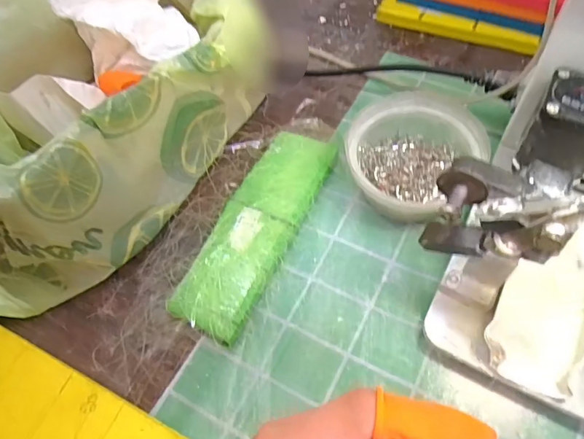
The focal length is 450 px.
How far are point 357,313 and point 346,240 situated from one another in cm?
5.8

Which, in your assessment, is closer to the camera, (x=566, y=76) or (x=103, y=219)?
(x=566, y=76)

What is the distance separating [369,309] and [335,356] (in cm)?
4.2

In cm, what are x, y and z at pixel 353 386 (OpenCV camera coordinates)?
(4.0, 10.9, 29.6)

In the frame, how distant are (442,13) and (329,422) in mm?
418

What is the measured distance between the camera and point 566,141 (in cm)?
26.8

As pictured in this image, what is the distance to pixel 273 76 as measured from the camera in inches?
17.37

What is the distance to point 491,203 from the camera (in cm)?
21.4

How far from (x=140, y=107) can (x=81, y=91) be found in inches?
2.72

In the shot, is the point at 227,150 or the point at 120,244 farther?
the point at 227,150

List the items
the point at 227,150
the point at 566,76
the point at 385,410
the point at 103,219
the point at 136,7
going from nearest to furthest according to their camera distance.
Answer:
the point at 385,410 < the point at 566,76 < the point at 103,219 < the point at 136,7 < the point at 227,150

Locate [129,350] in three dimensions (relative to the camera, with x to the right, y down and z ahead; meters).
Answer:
(-0.116, 0.093, 0.321)

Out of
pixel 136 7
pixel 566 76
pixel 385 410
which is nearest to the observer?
pixel 385 410

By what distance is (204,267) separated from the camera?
1.097 ft

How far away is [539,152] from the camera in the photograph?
0.284 meters

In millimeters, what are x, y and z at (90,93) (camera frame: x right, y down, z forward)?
(-154, -96, 347)

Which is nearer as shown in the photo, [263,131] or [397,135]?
[397,135]

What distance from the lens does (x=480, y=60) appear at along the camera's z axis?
1.456 feet

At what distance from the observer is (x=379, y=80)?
0.433 metres

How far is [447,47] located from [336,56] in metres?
0.111

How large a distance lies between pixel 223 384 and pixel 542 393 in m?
0.197

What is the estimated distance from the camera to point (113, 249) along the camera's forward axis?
0.322 metres

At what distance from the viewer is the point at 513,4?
16.20 inches
